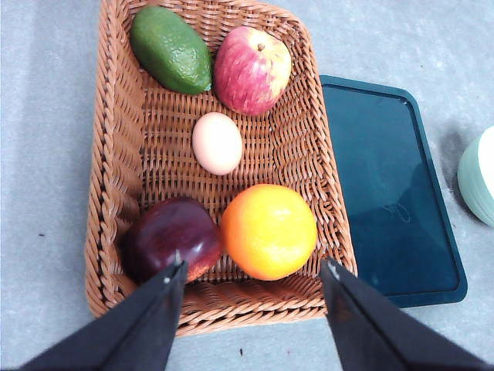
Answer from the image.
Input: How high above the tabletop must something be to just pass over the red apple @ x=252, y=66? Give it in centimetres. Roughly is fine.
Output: 8 cm
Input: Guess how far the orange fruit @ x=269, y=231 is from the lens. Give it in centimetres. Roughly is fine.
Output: 26 cm
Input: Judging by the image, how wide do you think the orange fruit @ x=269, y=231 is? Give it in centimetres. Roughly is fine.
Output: 7 cm
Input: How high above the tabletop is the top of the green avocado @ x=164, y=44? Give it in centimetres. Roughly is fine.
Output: 7 cm
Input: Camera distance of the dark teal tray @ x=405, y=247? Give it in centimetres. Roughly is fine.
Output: 39 cm
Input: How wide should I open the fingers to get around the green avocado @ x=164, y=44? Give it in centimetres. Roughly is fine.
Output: 6 cm
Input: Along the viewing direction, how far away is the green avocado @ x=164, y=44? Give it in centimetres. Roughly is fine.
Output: 30 cm
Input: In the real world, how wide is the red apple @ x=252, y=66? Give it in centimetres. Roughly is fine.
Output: 7 cm
